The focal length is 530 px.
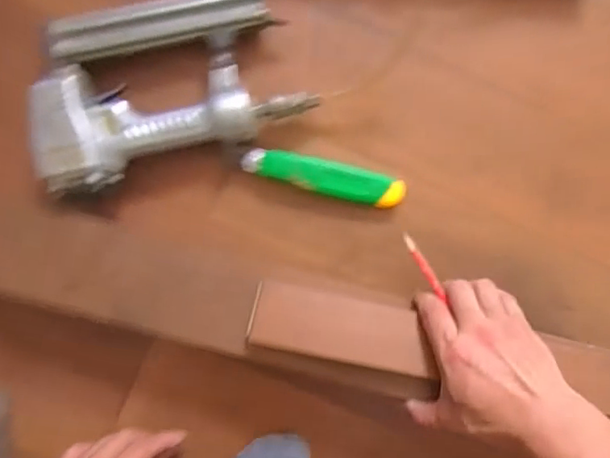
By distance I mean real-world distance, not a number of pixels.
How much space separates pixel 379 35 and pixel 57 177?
32.9cm

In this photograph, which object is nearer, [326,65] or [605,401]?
[605,401]

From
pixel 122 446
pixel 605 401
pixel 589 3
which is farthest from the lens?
pixel 589 3

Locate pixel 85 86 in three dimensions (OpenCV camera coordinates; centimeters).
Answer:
(-20.1, -13.0, 51.3)

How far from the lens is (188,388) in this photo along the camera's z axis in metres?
0.559

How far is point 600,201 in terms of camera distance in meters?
0.538

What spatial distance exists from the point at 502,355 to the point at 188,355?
32.3cm

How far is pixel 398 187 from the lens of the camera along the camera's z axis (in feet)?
1.722

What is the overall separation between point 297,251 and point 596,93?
34.9 centimetres

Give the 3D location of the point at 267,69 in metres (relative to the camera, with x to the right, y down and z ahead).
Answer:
(-0.035, -0.157, 0.536)

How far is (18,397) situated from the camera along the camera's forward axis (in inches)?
21.34

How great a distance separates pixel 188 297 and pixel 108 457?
0.155 meters

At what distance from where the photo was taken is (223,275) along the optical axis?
531mm

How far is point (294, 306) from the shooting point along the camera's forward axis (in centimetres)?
47.2

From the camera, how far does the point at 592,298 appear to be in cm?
53.7

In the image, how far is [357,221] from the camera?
1.804 feet

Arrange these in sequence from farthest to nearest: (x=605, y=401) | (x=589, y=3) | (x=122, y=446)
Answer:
1. (x=589, y=3)
2. (x=122, y=446)
3. (x=605, y=401)

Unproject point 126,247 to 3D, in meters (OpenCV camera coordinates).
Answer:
(-0.166, 0.018, 0.507)

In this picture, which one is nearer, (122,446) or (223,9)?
(122,446)

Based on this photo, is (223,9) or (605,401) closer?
(605,401)

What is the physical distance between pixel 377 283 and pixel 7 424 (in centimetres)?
39.5

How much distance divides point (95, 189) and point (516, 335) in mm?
395

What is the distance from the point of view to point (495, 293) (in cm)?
43.9
